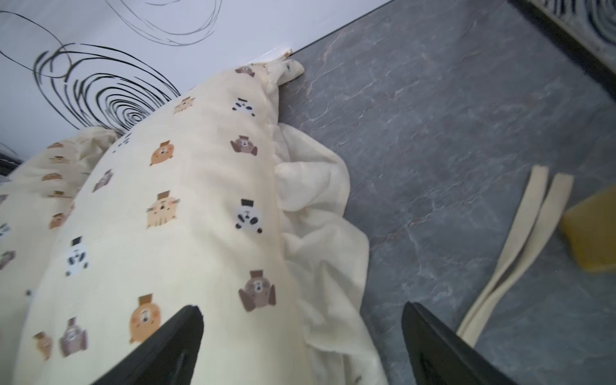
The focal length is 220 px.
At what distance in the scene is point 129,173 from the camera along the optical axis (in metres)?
0.23

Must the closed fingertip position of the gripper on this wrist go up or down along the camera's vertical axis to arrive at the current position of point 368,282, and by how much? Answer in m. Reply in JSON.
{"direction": "down", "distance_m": 0.033}

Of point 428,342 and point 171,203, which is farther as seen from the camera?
point 171,203

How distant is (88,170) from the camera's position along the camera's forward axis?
1.387 feet

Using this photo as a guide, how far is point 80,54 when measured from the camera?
42.7 centimetres

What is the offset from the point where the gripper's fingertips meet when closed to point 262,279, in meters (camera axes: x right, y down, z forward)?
(-0.033, 0.013, 0.074)

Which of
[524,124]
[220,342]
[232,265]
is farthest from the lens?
[524,124]

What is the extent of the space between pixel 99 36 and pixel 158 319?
0.51 meters

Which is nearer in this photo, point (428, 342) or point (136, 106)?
point (428, 342)

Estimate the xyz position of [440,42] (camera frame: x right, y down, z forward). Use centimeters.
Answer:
(18.8, -19.2, 29.4)

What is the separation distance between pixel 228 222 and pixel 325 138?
18.1 centimetres

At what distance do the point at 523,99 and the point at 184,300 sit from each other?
36.5 cm

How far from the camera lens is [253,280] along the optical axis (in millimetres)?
167

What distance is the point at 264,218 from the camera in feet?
0.66

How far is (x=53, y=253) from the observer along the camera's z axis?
232 millimetres

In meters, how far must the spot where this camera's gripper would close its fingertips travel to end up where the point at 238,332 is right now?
0.08

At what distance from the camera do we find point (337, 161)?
0.903ft

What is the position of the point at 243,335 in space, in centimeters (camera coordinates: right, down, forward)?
(-4.2, 9.3, 14.9)

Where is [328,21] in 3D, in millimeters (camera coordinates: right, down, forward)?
(47, -292, 396)

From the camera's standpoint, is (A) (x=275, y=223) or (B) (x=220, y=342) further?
(A) (x=275, y=223)

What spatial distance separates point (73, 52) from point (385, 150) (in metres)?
0.61

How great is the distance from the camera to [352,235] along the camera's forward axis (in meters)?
0.22

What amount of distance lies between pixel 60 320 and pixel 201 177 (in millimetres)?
166

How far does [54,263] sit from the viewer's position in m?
0.22

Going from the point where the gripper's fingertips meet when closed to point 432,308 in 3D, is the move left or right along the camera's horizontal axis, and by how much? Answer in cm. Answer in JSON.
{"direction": "right", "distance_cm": 11.2}

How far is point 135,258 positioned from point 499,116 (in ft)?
1.23

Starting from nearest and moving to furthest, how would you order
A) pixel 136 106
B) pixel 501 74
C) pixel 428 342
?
pixel 428 342, pixel 501 74, pixel 136 106
